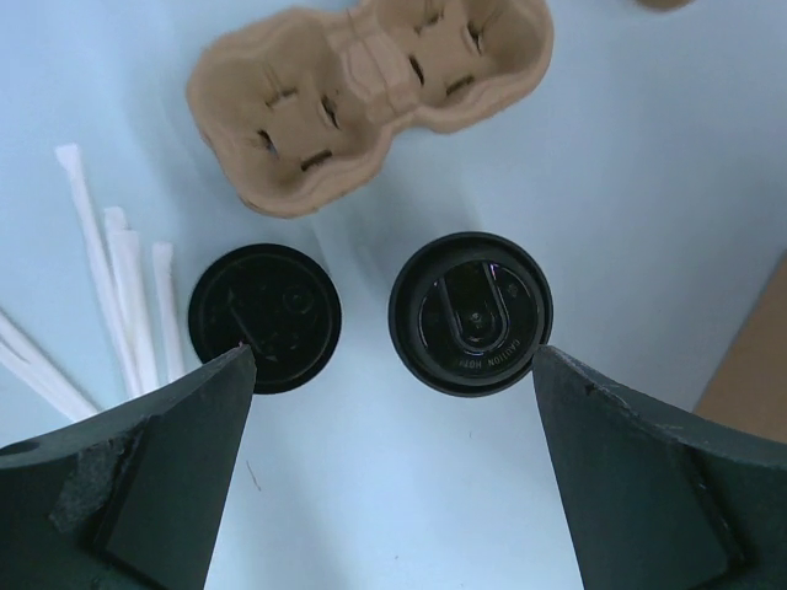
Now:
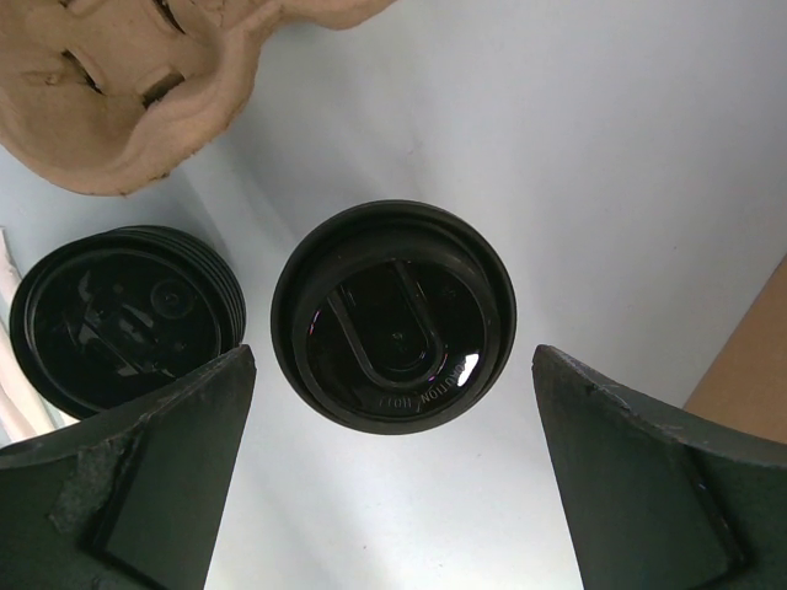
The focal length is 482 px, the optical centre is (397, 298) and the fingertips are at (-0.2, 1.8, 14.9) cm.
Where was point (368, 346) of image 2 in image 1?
[457, 319]
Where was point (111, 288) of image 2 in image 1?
[258, 286]
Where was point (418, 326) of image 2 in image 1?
[489, 311]
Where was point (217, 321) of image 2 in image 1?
[330, 315]
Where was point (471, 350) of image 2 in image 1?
[524, 330]
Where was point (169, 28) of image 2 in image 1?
[331, 125]
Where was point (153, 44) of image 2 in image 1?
[317, 133]
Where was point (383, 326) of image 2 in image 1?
[466, 308]
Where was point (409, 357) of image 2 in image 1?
[482, 331]
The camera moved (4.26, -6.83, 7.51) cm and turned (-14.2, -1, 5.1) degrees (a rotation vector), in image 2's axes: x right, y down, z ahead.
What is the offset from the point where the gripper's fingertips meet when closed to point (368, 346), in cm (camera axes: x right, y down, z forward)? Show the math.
Match in image 1: (457, 319)
Lens distortion: small
Without the rotation = (457, 319) rotated by (14.2, 1, -5.1) degrees = (463, 192)
Disparity in y = 192 − 346 = -154 px
Pixels from centre = 192 − 298 = -106 px
Depth = (focal length × move down − pixels from centre × move ahead) ÷ disparity = (482 × (-6.83) − (-106) × 7.51) ÷ (-154) = (-3292.06 − (-796.06)) ÷ (-154) = -2496 ÷ (-154) = 16.2 cm
Right of the camera = (x − centre x) × depth ÷ focal length = (368 − 397) × 16.2 ÷ 482 = -1.0 cm
Down from the camera = (y − centre y) × depth ÷ focal length = (346 − 298) × 16.2 ÷ 482 = 1.6 cm
Offset = (right, down, depth) − fingertips = (-1.0, 1.6, 16.2) − (-0.2, 1.8, 14.9) = (-0.8, -0.2, 1.3) cm
Between the fingers? maybe
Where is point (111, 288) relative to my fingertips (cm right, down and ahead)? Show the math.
Match in image 1: (258, 286)
Lens distortion: small
Without the rotation = (258, 286) rotated by (14.2, 1, -5.1) degrees = (256, 176)
Disparity in x = 256 − 111 = 145 px
Pixels from centre = 256 − 397 = -141 px
Depth = (focal length × move right − pixels from centre × move ahead) ÷ disparity = (482 × 4.26 − (-141) × 7.51) ÷ 145 = (2053.32 − (-1058.91)) ÷ 145 = 3112.23 ÷ 145 = 21.5 cm
Right of the camera ≈ -13.0 cm
Down from the camera ≈ -0.5 cm
Offset = (right, down, depth) − fingertips = (-13.0, -0.5, 21.5) − (-0.2, 1.8, 14.9) = (-12.8, -2.3, 6.6) cm
Between the fingers? no
